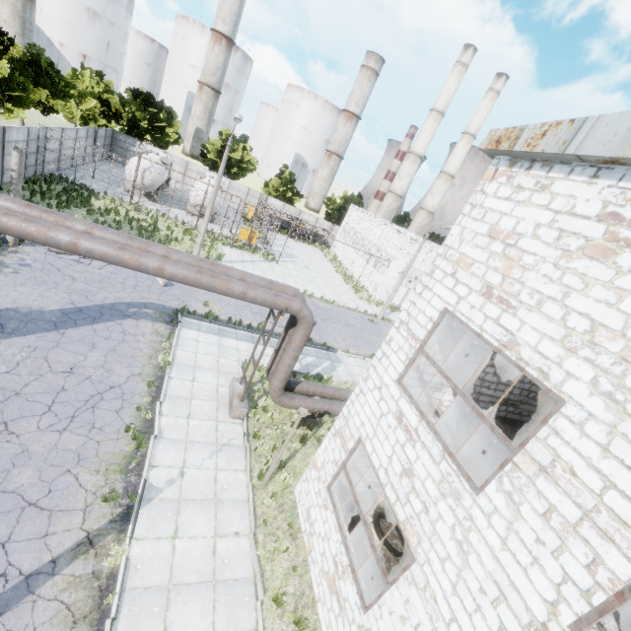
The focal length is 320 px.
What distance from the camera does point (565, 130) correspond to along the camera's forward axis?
5.08m

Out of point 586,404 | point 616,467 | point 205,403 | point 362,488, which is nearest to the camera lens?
point 616,467

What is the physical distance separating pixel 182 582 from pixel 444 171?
58.5 meters

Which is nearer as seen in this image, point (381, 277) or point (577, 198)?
point (577, 198)

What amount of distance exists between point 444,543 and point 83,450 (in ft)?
30.8

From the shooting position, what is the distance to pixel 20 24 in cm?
6494

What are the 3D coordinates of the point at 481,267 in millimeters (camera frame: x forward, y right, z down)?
(6203, 3266, -940)

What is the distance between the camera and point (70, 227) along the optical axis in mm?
8680

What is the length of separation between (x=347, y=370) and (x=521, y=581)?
15.1 metres

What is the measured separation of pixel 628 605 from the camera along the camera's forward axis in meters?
6.00

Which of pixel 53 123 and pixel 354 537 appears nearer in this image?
pixel 354 537

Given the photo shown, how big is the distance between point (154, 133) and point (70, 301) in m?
37.9

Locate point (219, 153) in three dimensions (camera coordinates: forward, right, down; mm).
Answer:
(47469, -14463, -24402)

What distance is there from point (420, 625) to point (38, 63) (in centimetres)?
4354

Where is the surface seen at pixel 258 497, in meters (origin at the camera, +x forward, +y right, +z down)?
(9.86, -1.77, 5.68)

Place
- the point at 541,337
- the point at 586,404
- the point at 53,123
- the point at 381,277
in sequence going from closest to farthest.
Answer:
the point at 586,404 → the point at 541,337 → the point at 381,277 → the point at 53,123

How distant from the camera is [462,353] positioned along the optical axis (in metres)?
8.92

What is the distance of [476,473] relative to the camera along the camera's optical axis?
24.9ft

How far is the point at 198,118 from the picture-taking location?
259 ft

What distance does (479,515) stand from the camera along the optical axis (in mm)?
5039

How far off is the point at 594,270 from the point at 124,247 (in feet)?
32.9

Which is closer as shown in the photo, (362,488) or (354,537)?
(354,537)

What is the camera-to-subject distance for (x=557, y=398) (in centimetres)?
453
